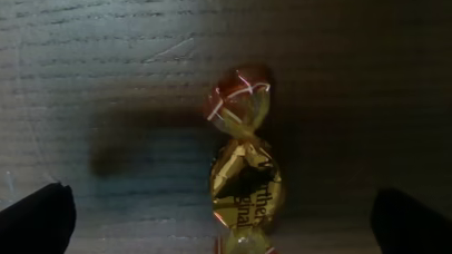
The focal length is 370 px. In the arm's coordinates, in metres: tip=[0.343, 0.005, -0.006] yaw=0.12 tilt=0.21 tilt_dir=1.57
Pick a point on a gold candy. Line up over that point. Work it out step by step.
Gold candy: at (246, 183)
Spot straight below the gripper: (228, 187)
Offset right in the picture ≈ 0.005 m
Offset up in the picture ≈ 0.004 m
Picture right, in the arm's axes = (cos(yaw), sin(yaw)) = (cos(0.12), sin(0.12)) = (0.993, 0.120)
Picture up, in the arm's axes = (-sin(yaw), cos(yaw)) = (-0.120, 0.993)
Move = offset right · picture right + offset up · picture up = 0.005 · (0.993, 0.120) + 0.004 · (-0.120, 0.993) = (0.004, 0.005) m
Target = tip + move = (0.343, 0.005) + (0.004, 0.005) = (0.347, 0.010) m
Distance to move = √(0.004² + 0.005²) = 0.006 m
Lined up to begin with (within 0.02 m)? 0.006 < 0.02, so yes
